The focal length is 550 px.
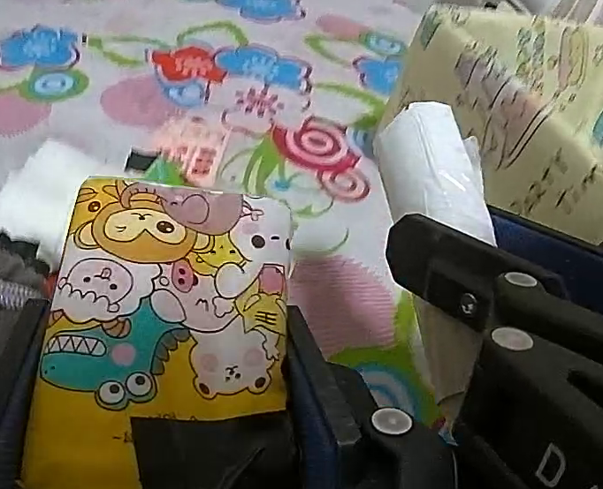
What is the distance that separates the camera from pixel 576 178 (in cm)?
18.1

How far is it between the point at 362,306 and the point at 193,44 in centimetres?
26.5

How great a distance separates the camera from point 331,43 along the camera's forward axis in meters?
0.436

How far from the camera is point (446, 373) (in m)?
0.122

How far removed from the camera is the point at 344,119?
13.75 inches

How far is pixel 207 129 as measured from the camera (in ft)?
1.023

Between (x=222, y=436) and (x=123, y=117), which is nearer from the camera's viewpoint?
(x=222, y=436)

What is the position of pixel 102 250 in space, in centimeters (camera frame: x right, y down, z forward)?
(-4.0, 0.2, 10.6)

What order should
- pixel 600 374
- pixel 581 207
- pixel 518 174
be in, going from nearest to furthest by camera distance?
pixel 600 374
pixel 581 207
pixel 518 174

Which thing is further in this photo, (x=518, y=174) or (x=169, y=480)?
(x=518, y=174)

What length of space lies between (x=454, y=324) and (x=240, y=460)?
60 mm

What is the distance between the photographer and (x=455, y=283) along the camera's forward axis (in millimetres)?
112

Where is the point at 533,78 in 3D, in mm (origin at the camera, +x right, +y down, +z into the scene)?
(150, -95, 308)

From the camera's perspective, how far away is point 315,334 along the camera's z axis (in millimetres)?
226

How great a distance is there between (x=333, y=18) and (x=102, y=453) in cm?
47.7

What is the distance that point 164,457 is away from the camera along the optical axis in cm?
8.6

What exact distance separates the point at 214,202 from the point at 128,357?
0.044m
